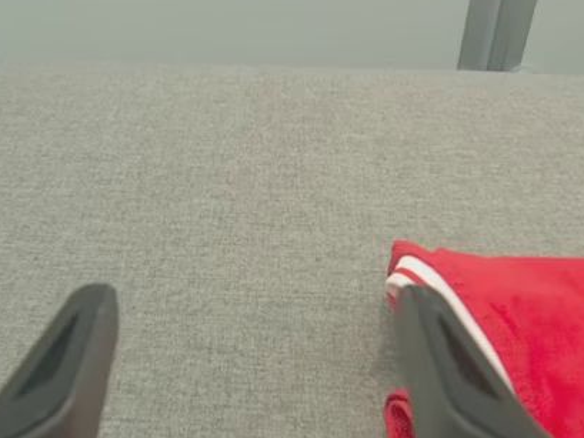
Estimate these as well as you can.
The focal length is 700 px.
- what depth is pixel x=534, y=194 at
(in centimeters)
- Somewhere near 30.2 cm.
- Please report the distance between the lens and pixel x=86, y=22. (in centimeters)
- Close to 73.1 cm.
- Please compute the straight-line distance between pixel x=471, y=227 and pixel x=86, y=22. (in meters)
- ~0.573 m
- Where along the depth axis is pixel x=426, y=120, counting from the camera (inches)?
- It's roughly 14.3 in from the lens.
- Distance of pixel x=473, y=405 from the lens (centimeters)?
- Estimated at 8.1 cm.
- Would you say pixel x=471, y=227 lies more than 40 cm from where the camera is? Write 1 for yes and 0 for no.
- 0
